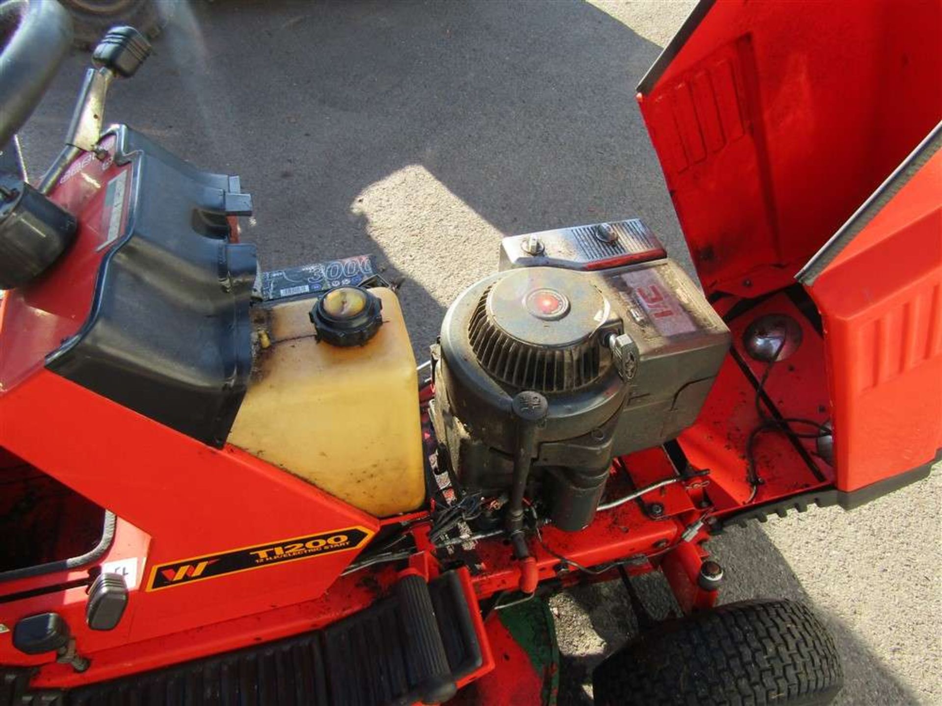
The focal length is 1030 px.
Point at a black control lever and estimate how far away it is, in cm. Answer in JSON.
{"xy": [95, 93], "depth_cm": 103.2}
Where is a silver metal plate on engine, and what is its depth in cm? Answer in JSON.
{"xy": [582, 247], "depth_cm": 126.1}
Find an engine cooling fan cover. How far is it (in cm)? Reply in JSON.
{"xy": [539, 329], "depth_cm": 107.2}
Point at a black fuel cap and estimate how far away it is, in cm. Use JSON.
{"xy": [347, 316], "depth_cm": 99.7}
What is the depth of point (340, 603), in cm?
117.7
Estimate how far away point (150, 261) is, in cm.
94.2
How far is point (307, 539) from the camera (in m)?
1.090
